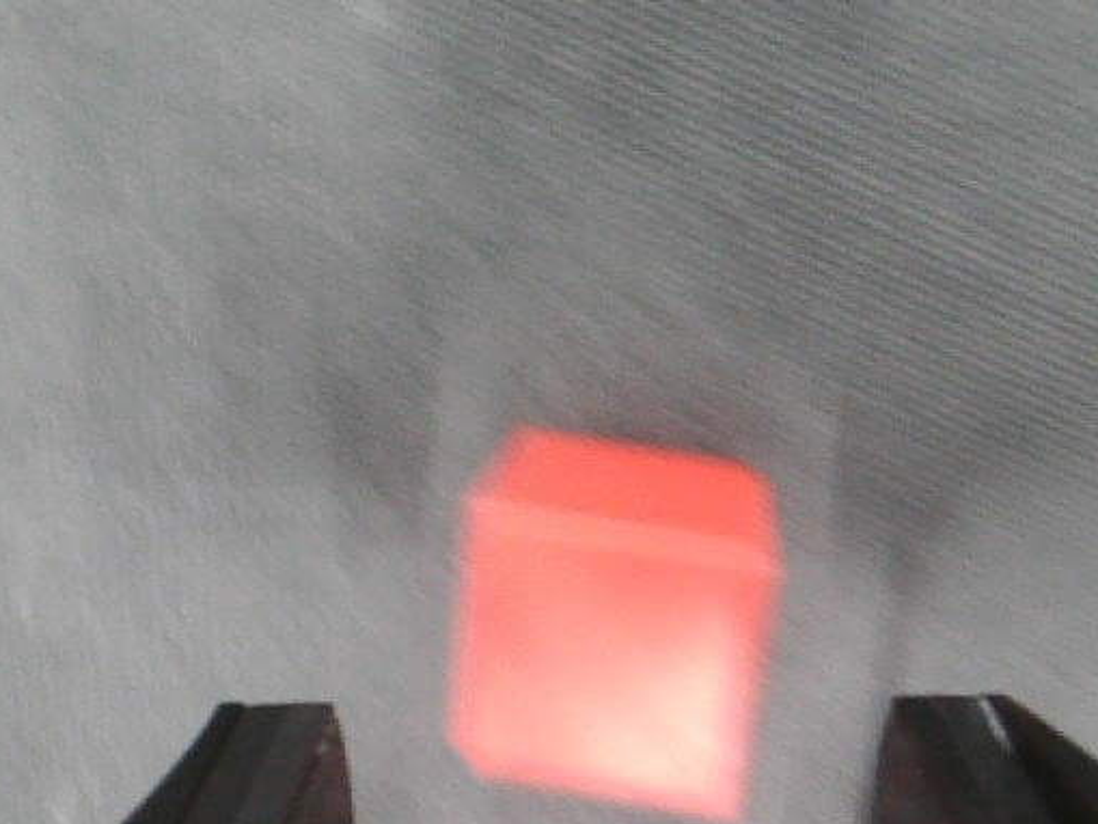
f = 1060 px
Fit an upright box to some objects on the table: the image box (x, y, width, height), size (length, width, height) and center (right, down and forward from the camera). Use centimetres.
red cube: [449, 429, 332, 393], [5.4, 3.6, 3.2], [0.9, 3.4, 13.9] cm

